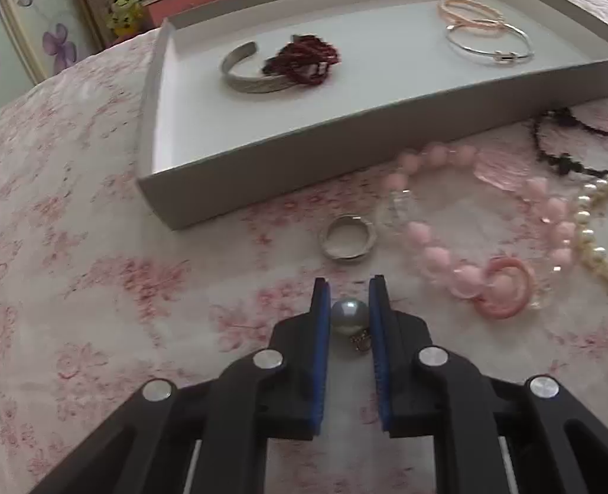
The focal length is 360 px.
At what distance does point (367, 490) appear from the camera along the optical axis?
95 mm

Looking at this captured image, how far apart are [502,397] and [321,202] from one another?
11.2 centimetres

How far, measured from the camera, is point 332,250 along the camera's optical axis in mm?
143

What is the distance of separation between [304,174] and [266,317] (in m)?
0.062

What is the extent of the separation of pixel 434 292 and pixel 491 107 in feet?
0.311

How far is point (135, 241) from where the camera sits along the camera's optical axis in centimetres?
16.3

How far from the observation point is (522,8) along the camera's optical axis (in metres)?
0.237

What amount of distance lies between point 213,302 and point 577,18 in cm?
32.8

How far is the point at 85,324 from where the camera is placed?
0.142 meters

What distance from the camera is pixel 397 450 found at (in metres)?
0.100

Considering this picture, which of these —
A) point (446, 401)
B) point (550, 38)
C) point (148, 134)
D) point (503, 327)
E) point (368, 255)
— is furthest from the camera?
point (550, 38)

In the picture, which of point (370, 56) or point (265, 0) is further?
point (265, 0)

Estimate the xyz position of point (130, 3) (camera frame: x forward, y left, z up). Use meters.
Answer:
(1.441, 0.973, 1.227)

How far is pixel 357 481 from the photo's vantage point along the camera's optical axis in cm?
9.7

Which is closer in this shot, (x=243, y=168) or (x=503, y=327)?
(x=503, y=327)

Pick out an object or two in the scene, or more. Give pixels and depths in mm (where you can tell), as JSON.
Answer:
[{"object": "pink pearl bracelet", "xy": [470, 10]}, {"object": "pink bead bracelet", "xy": [475, 229]}, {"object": "silver bangle", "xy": [490, 46]}, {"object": "silver cuff", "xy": [248, 75], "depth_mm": 222}, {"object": "dark red bracelet", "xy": [301, 61]}, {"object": "grey tray", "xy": [328, 146], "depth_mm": 143}]

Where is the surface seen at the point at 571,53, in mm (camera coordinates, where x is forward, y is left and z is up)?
(194, -205, 146)

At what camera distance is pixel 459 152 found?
15.2 centimetres
